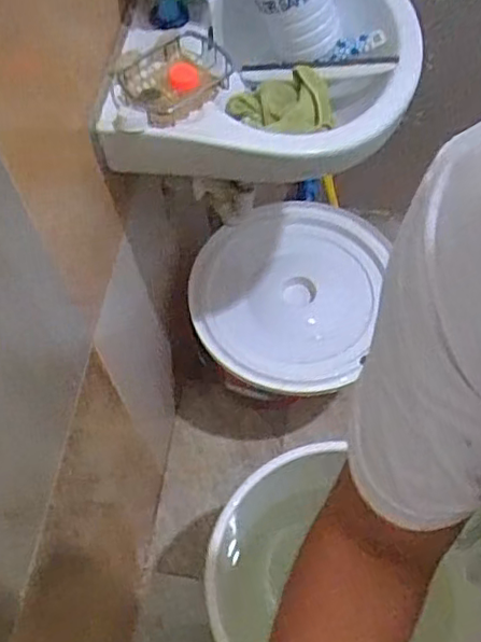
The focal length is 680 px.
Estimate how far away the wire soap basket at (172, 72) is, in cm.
80.9
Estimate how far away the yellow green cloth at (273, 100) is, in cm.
86.5
